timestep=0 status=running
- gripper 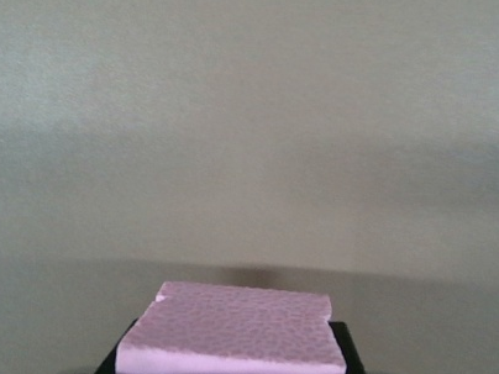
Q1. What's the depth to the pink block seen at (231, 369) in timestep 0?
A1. 11.9 centimeters

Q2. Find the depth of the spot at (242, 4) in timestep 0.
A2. 20.4 centimeters

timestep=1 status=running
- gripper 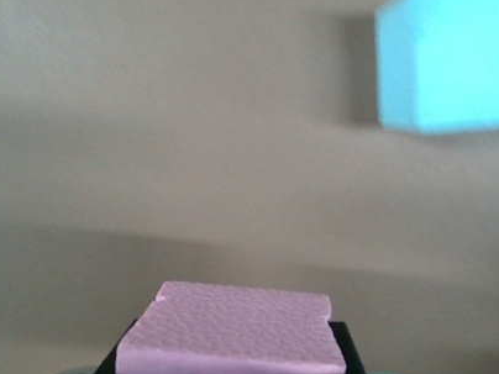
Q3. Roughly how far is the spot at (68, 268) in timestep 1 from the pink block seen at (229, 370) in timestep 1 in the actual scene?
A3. 18.5 centimeters

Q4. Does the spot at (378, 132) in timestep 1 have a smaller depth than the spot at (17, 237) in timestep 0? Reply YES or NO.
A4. NO

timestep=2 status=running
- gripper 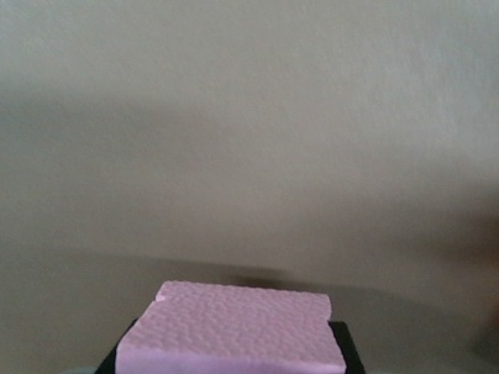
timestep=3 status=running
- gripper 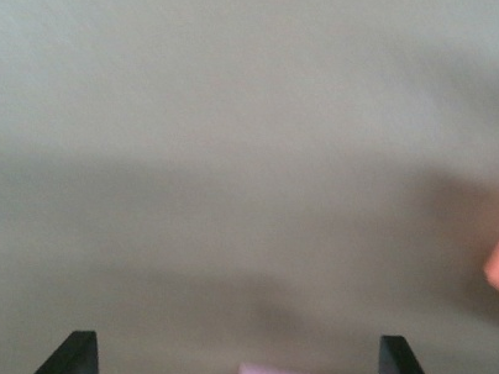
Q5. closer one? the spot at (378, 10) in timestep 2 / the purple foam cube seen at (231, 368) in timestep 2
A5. The purple foam cube seen at (231, 368) in timestep 2

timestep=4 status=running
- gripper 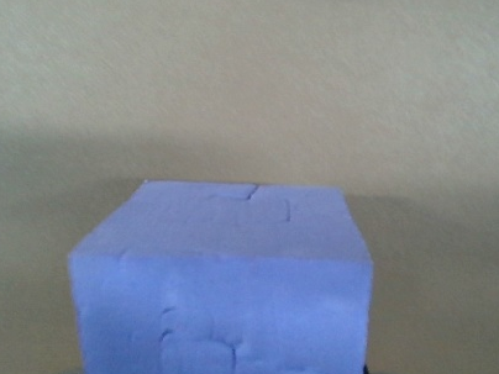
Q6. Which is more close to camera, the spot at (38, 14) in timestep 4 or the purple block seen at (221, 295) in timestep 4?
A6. The purple block seen at (221, 295) in timestep 4

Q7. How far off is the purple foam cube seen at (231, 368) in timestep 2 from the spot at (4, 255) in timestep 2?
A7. 13.7 centimeters

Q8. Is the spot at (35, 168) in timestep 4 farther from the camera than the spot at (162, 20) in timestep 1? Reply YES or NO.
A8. NO

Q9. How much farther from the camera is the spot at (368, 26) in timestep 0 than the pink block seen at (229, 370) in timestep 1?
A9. 8.3 centimeters

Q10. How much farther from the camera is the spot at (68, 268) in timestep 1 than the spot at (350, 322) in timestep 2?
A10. 6.5 centimeters

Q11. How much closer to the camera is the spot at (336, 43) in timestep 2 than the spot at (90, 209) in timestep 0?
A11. 3.0 centimeters

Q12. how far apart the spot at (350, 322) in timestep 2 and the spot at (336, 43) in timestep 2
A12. 12.0 centimeters

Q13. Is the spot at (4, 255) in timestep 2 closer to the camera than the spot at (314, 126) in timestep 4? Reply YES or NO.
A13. NO

